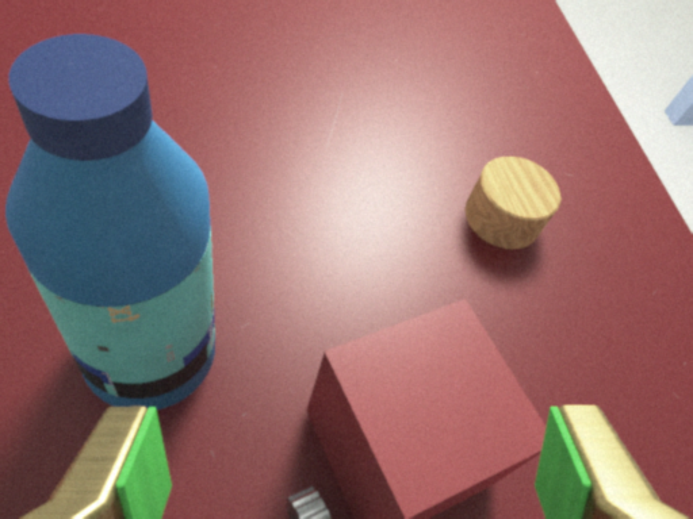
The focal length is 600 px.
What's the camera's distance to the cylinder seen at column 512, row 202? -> ~30.9 centimeters
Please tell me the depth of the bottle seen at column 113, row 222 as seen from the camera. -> ~15.5 centimeters
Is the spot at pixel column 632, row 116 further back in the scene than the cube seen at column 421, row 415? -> Yes
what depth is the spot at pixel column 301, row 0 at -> ~42.2 centimeters
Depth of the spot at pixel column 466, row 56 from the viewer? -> ~41.8 centimeters
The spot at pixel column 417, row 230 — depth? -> ~32.4 centimeters
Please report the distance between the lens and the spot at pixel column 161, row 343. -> ~20.3 centimeters
